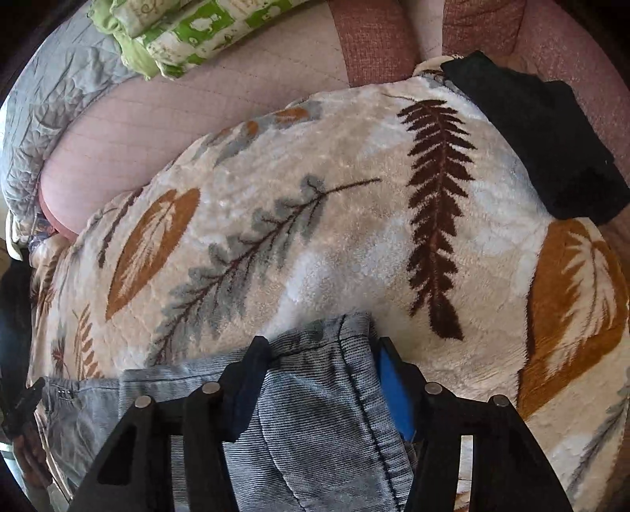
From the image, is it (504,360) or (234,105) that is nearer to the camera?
(504,360)

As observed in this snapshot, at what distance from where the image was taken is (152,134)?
0.217 metres

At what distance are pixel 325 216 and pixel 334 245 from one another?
2.2 centimetres

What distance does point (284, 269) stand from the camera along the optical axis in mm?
141

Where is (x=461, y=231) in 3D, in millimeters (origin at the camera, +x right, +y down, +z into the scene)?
(86, -26, 126)

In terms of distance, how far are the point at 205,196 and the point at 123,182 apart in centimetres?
22.6

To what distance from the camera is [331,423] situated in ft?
0.327

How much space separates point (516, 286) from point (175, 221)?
27.3 centimetres

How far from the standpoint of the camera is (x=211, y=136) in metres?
0.239

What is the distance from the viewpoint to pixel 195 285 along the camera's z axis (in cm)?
16.1

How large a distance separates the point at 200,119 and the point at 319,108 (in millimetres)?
146

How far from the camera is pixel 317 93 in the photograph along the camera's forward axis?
0.726 feet

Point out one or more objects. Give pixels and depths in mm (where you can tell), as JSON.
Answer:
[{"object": "folded black cloth", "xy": [540, 133]}, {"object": "green patterned fabric", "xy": [189, 31]}, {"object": "pants", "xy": [315, 401], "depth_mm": 105}]

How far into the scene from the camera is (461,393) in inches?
3.91

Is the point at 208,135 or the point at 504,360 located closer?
the point at 504,360

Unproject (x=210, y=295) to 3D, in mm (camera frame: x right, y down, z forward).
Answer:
(-74, 14, 154)

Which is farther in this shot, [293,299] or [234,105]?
[234,105]

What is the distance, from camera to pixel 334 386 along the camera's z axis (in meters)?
0.106
